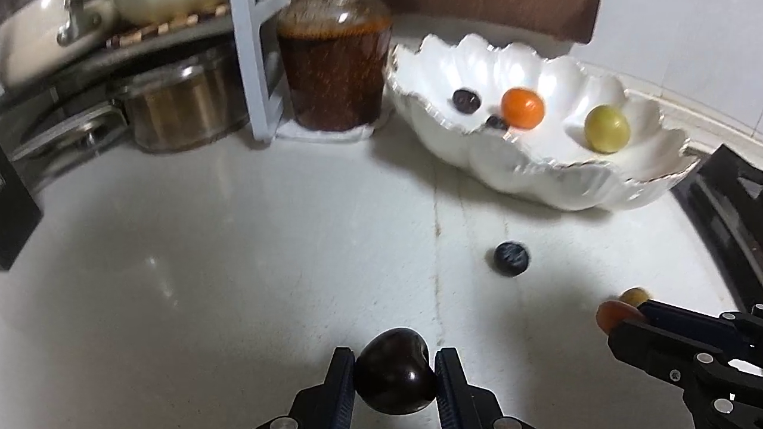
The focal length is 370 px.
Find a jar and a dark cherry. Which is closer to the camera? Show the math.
Jar: at (333, 58), depth ≈ 26.0 cm
Dark cherry: at (395, 378), depth ≈ 10.9 cm
Compare the depths: 10.9 < 26.0
Closer: dark cherry
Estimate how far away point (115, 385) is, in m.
0.15
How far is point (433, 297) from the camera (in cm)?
20.4
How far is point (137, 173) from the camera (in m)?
0.29
